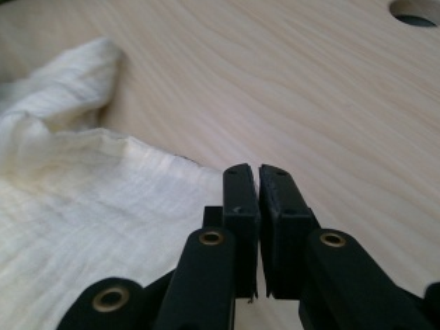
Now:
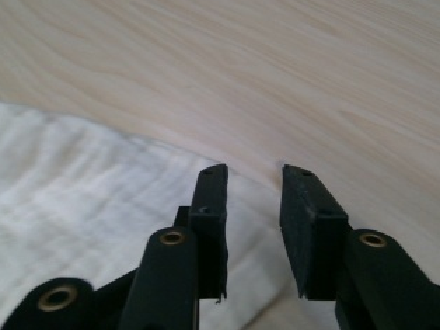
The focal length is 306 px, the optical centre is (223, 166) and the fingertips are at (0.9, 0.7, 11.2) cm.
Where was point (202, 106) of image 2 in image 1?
[363, 125]
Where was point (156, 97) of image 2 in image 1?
[318, 110]
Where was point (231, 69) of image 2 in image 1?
[388, 95]
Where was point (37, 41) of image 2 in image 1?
[201, 43]
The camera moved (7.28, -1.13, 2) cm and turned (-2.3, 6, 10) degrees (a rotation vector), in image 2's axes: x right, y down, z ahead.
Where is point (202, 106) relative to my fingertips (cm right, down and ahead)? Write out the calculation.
Same point in image 1: (363, 125)
Lens distortion: small
With the camera's turn undone = (363, 125) rotated by (2.3, -6, -10) degrees = (317, 94)
Parallax in x = 317 - 202 = 115 px
Pixels from centre = 317 - 223 = 94 px
Depth = (focal length · move right - pixels from centre · move ahead) / parallax = (306 · 7.28 - 94 · 2) / 115 = (2227.68 - 188) / 115 = 2039.68 / 115 = 17.7 cm
Right of the camera = (x - centre x) · depth / focal length = (202 - 223) · 17.7 / 306 = -1.2 cm
Down from the camera = (y - centre y) · depth / focal length = (106 - 166) · 17.7 / 306 = -3.5 cm
From the fingertips = (right, down, depth) - fingertips = (-1.2, -3.5, 17.7) - (0.9, 0.7, 11.2) = (-2.1, -4.2, 6.5) cm
Between the fingers? no
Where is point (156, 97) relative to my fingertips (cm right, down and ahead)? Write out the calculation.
Same point in image 1: (318, 110)
Lens distortion: small
With the camera's turn undone = (318, 110) rotated by (2.3, -6, -10) degrees = (273, 86)
Parallax in x = 273 - 156 = 117 px
Pixels from centre = 273 - 223 = 50 px
Depth = (focal length · move right - pixels from centre · move ahead) / parallax = (306 · 7.28 - 50 · 2) / 117 = (2227.68 - 100) / 117 = 2127.68 / 117 = 18.2 cm
Right of the camera = (x - centre x) · depth / focal length = (156 - 223) · 18.2 / 306 = -4.0 cm
Down from the camera = (y - centre y) · depth / focal length = (97 - 166) · 18.2 / 306 = -4.1 cm
From the fingertips = (right, down, depth) - fingertips = (-4.0, -4.1, 18.2) - (0.9, 0.7, 11.2) = (-4.9, -4.8, 7.0) cm
Between the fingers? no
